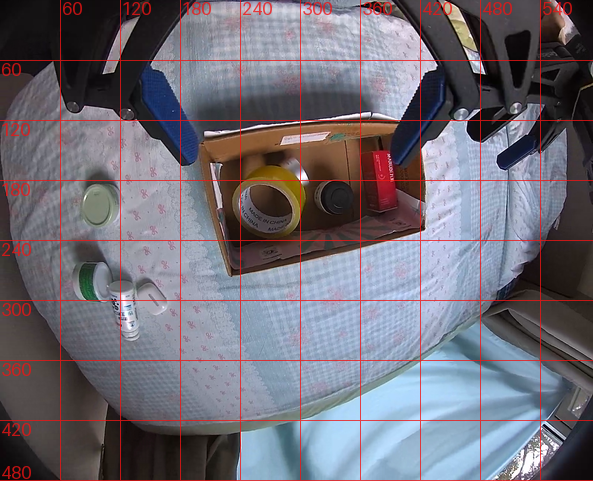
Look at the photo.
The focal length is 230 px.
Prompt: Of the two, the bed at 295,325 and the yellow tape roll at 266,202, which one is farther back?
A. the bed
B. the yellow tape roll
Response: A

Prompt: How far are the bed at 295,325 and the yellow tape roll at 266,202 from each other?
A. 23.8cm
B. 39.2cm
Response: A

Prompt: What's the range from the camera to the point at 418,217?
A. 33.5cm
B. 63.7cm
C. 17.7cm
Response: A

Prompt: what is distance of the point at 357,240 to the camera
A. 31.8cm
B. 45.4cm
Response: A

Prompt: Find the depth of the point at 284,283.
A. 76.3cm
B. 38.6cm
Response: B

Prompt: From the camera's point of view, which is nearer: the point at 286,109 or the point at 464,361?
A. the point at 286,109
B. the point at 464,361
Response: A

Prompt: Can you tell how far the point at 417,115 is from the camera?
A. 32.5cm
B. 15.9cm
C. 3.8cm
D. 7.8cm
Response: D

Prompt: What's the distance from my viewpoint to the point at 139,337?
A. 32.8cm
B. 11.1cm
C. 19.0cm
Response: A

